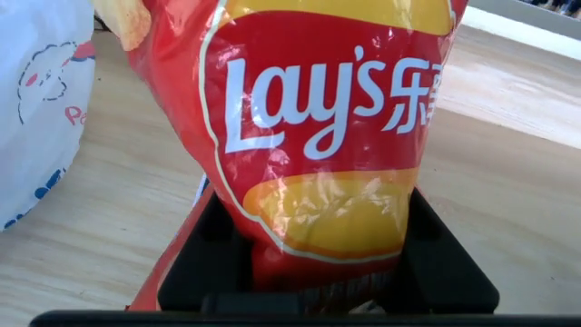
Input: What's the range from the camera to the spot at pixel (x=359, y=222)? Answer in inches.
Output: around 2.8 inches
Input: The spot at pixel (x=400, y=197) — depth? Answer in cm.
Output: around 7.5 centimeters
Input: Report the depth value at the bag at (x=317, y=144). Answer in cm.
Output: around 6.6 centimeters
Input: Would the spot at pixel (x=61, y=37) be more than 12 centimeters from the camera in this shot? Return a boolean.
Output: true
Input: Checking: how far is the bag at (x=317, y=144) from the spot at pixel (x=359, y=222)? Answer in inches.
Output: around 0.8 inches
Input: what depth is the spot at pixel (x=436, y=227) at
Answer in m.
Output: around 0.083 meters
